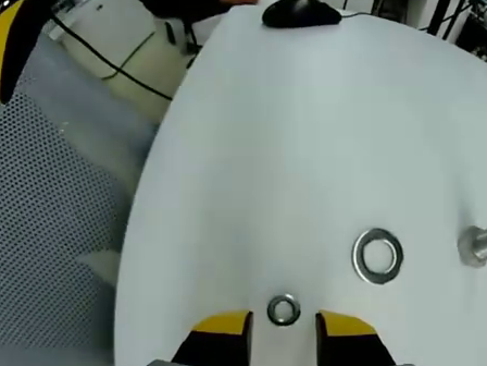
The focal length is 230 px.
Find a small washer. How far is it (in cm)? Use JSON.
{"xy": [283, 312], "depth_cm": 12.3}
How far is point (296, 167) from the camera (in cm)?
15.3
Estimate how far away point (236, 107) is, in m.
0.17
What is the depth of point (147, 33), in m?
1.57
